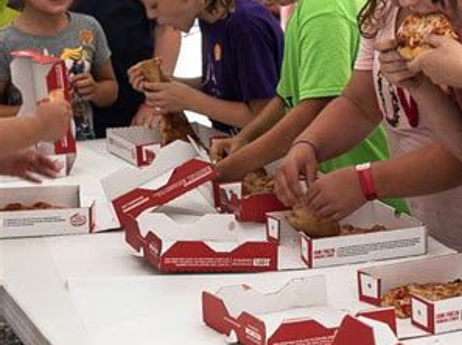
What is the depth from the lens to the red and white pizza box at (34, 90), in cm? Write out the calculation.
Edge pixels: (43, 53), (59, 176)
Actual span parallel to the image plane ≈ 29.9 cm
Apparent span = √((59 − 43)² + (176 − 53)²) = 124 px
Focal length ≈ 1270 px
Distance from the camera = focal length × actual span ÷ apparent span = 1270 × 29.9 ÷ 124 = 306.2 cm
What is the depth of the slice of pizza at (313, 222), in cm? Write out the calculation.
Edge pixels: (288, 212), (338, 235)
Actual span parallel to the image plane ≈ 10.1 cm
Apparent span = √((338 − 288)² + (235 − 212)²) = 55 px
Distance from the camera = focal length × actual span ÷ apparent span = 1270 × 10.1 ÷ 55 = 233.2 cm
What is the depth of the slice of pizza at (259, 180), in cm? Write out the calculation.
Edge pixels: (241, 182), (273, 182)
Actual span parallel to the image plane ≈ 6.8 cm
Apparent span = 273 − 241 = 32 px
Distance from the camera = focal length × actual span ÷ apparent span = 1270 × 6.8 ÷ 32 = 269.9 cm
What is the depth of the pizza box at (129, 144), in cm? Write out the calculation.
Edge pixels: (106, 144), (160, 144)
Actual span parallel to the image plane ≈ 14.3 cm
Apparent span = 160 − 106 = 54 px
Distance from the camera = focal length × actual span ÷ apparent span = 1270 × 14.3 ÷ 54 = 336.3 cm
